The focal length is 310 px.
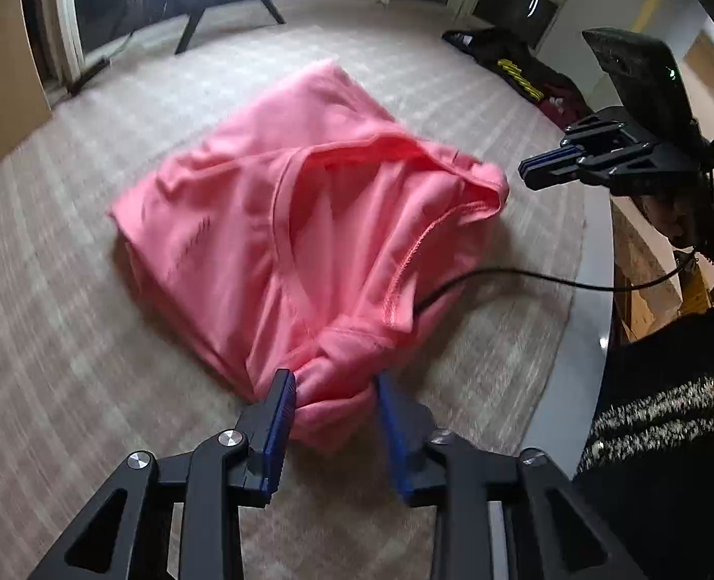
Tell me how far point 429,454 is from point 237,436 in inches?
2.00

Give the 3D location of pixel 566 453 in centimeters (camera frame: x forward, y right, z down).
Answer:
(16.5, 15.3, 11.5)

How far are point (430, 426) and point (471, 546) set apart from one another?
0.143 feet

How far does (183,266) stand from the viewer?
14.5 centimetres

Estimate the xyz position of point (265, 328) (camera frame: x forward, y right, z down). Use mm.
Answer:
(141, -43, 18)

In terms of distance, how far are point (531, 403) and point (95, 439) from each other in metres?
0.27

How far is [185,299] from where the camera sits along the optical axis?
0.464 ft

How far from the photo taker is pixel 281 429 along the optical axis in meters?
0.08

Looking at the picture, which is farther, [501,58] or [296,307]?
[501,58]

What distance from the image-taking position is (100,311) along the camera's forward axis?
5.75 inches

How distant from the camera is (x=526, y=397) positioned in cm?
18.0

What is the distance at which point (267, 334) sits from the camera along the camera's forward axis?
0.14m

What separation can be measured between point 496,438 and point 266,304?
0.16 m

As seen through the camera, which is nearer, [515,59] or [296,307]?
[296,307]

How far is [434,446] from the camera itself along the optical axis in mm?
72

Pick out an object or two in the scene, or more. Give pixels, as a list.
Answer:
- checked rug (61, 307)
- pink shirt (289, 216)

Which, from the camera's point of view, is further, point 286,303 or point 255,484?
point 286,303

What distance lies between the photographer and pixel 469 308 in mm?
200
